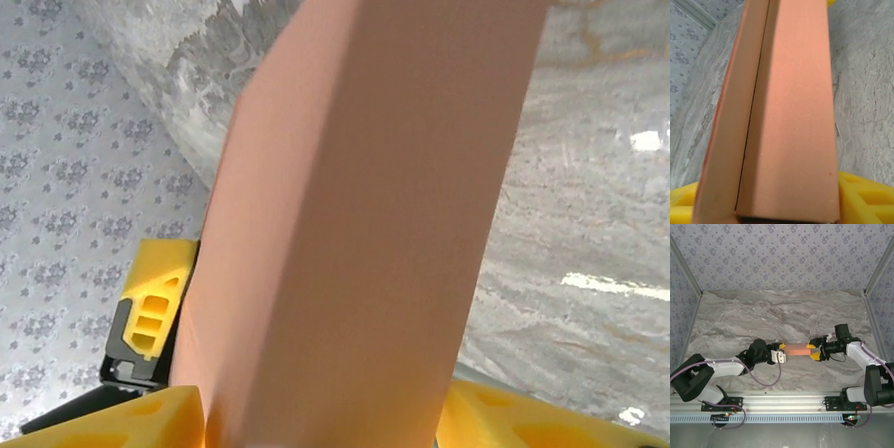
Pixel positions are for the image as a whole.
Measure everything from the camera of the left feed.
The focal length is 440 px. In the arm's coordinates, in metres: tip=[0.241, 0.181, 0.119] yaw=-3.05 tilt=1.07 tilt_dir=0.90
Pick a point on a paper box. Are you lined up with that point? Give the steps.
Paper box: pixel (369, 216)
Going straight down, the gripper lands at: (617, 141)
Gap right in the picture ~ -0.016 m
Gap up in the picture ~ 0.032 m (measured in the arm's xy plane; from this camera angle, the point appears below the landing spot)
Picture right, in the arm's axes = (cos(yaw), sin(yaw)) = (cos(-3.05), sin(-3.05)) = (-0.996, -0.091)
Picture up, in the arm's axes = (-sin(yaw), cos(yaw)) = (0.091, -0.996)
Move = gap right * picture right + gap up * picture up = -0.016 * (-0.996, -0.091) + 0.032 * (0.091, -0.996) = (0.019, -0.030) m
New position = tip + move = (0.241, 0.181) + (0.019, -0.030) = (0.260, 0.151) m
Distance to move = sqrt(0.019**2 + (-0.030)**2) = 0.036 m
Lined up (within 0.02 m)? 0.036 >= 0.02, so no
